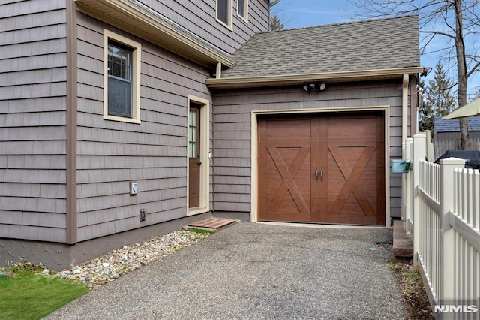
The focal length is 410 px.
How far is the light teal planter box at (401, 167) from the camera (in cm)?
533.6
